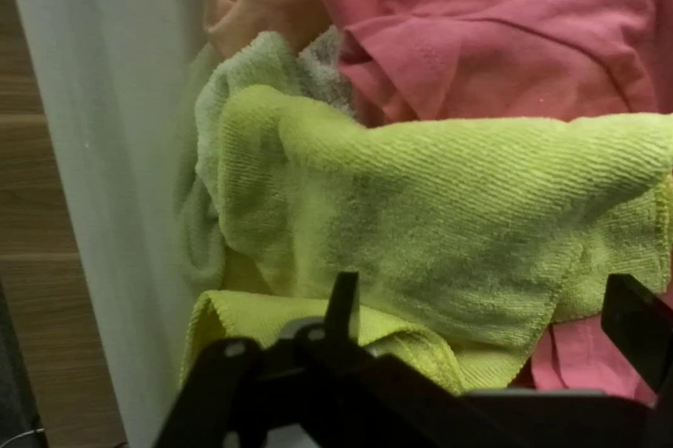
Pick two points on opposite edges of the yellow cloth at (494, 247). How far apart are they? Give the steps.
True span ≈ 18.7 cm
Endpoints: (220, 228), (669, 260)
Span in pixels = √((669 − 220)² + (260 − 228)²) = 450 px
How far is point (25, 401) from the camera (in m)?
1.485
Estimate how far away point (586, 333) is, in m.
0.205
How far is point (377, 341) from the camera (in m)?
0.168
